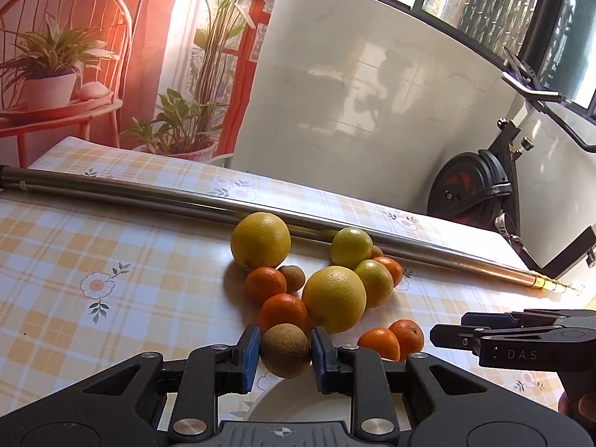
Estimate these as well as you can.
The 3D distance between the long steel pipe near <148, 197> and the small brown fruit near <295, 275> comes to 182 mm.
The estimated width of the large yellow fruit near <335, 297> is 51 mm.
